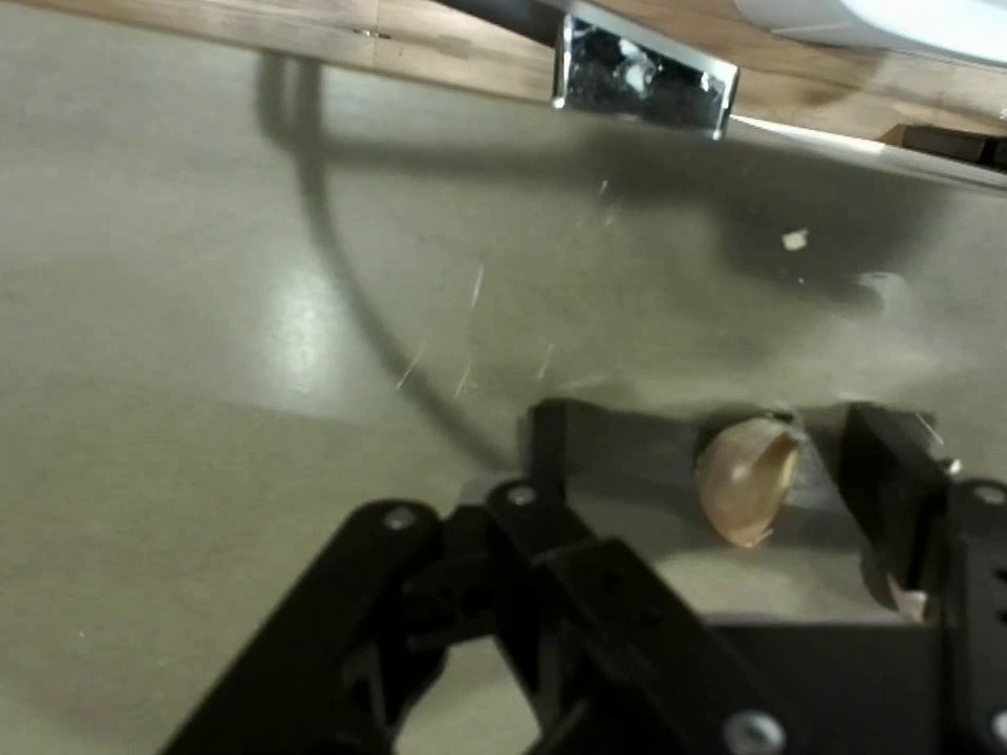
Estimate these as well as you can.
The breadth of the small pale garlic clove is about 2.0cm.
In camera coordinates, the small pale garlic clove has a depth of 16.1cm.
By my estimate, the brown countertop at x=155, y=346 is 16.7cm from the camera.
